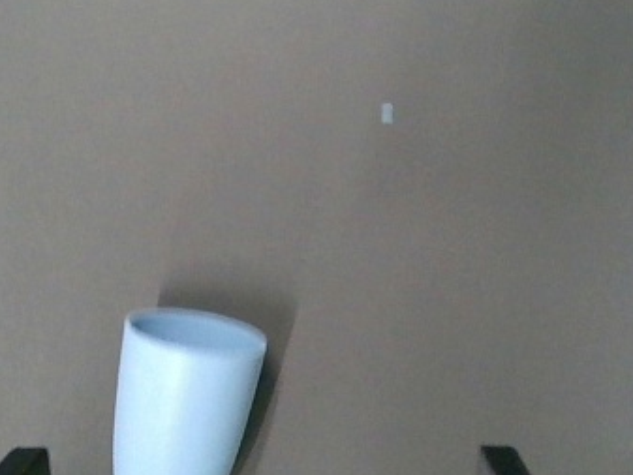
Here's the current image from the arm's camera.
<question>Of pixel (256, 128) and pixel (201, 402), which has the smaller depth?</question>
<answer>Pixel (201, 402).</answer>
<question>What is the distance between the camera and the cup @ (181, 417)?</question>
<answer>0.378 meters.</answer>
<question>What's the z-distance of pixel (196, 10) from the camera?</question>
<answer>0.433 meters.</answer>
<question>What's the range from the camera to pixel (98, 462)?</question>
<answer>0.435 meters.</answer>
